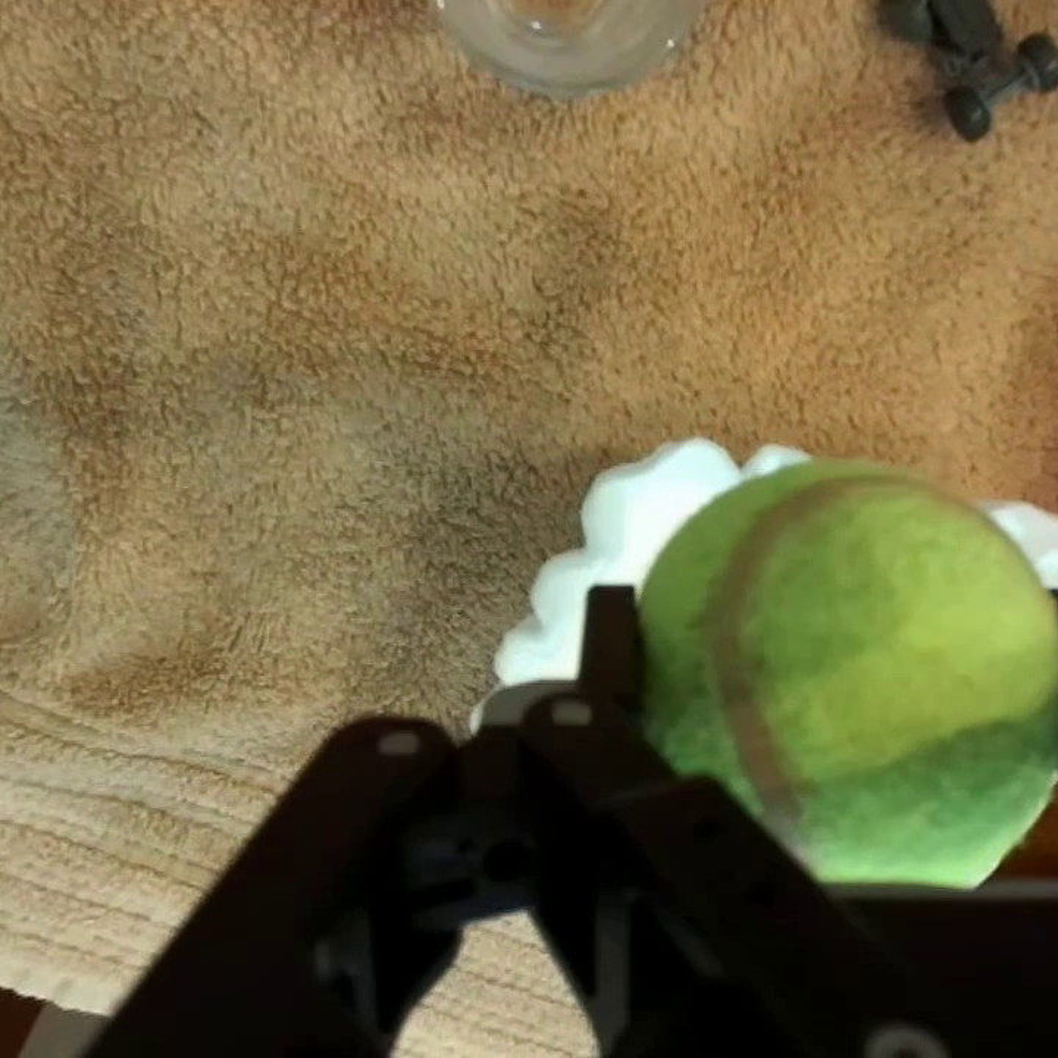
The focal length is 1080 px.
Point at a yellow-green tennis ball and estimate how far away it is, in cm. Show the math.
Pixel: (854, 648)
Opposite edges: (681, 528), (1043, 805)
Size in the image = √((1043 − 681)² + (805 − 528)²) = 456 px
Real size ≈ 6.0 cm
Distance from the camera = focal length × real size ÷ size in the image = 1080 × 6.0 ÷ 456 = 14.2 cm
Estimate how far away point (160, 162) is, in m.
0.24
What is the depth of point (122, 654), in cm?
28.7
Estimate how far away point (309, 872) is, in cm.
9.5
